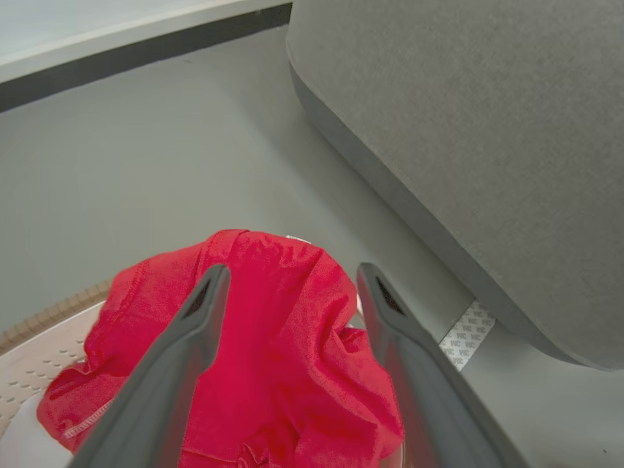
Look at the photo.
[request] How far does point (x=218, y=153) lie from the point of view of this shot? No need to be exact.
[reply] Approximately 48 centimetres.
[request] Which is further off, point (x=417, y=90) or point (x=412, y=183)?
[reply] The more distant is point (x=412, y=183).
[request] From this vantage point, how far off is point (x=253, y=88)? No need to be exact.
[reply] Roughly 57 centimetres.
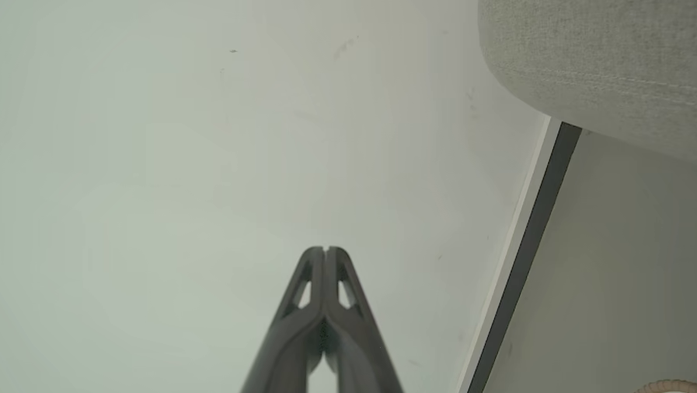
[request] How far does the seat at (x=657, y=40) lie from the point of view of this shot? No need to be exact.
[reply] Approximately 19 centimetres.
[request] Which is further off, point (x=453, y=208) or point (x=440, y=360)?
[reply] The more distant is point (x=440, y=360).
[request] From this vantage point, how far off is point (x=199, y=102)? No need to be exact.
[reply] Roughly 60 centimetres.
